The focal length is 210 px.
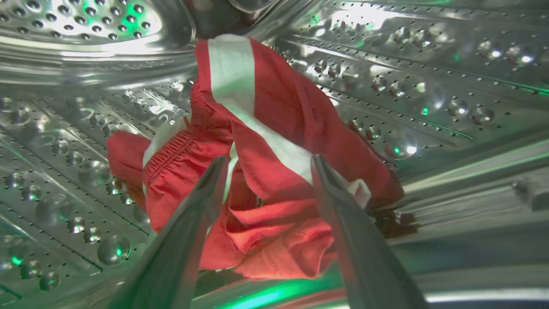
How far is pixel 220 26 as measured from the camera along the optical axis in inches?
10.85

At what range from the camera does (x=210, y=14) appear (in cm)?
26.2

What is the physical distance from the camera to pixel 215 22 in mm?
270

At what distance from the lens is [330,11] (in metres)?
0.253

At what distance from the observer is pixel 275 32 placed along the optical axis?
280mm

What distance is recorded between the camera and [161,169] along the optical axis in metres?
0.155

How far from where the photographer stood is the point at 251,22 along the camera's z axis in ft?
0.910
